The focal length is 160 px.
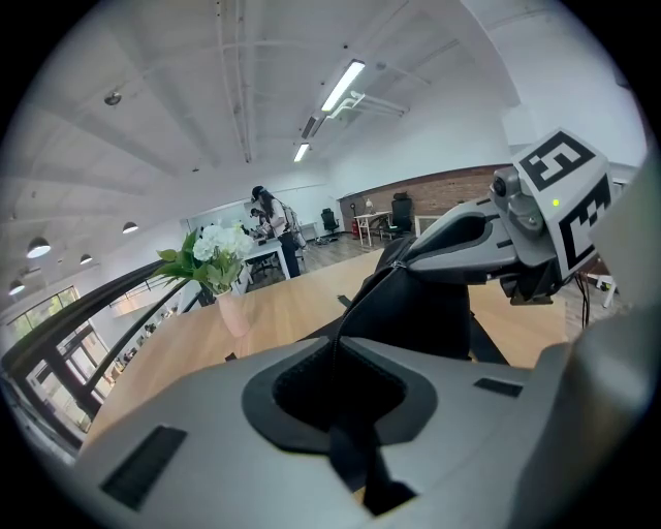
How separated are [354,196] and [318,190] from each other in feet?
4.770

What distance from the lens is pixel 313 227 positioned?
212.90 inches

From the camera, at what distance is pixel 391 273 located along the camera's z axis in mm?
152

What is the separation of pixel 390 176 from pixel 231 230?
3733 millimetres

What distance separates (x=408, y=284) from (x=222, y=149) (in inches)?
209.39

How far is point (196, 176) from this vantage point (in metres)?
3.700

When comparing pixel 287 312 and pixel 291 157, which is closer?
pixel 287 312

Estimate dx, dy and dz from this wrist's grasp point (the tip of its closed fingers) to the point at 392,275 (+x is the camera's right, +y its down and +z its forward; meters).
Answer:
(0.054, -0.041, 0.040)

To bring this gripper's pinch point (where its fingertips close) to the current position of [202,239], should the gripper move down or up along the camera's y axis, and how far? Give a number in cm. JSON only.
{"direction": "up", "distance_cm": 10.1}

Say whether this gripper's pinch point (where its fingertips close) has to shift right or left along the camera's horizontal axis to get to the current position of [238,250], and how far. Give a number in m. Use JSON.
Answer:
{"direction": "left", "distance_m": 0.199}

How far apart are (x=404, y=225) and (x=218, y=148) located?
5097 mm

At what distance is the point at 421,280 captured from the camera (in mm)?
149

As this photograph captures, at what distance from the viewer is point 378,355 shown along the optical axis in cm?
7.6

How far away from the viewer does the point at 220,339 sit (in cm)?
35.1

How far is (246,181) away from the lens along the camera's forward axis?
14.829ft

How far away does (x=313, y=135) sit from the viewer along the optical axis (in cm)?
292.3

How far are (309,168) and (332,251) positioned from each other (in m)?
3.265

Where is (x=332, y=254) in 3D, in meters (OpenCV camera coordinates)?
(0.024, -0.203, 3.704)

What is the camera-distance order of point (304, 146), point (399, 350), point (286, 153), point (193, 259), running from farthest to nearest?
point (286, 153) → point (304, 146) → point (193, 259) → point (399, 350)

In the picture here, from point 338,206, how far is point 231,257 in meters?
5.682

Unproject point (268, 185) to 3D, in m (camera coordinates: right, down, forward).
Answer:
(-2.134, -2.638, 4.754)

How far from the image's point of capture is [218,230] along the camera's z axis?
0.281 meters

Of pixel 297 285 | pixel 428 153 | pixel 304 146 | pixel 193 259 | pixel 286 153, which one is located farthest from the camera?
pixel 286 153

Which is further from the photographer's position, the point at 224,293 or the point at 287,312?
the point at 287,312

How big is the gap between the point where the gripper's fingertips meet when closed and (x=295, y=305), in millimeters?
382

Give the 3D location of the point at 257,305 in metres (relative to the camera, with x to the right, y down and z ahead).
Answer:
(-0.256, 0.148, 0.505)
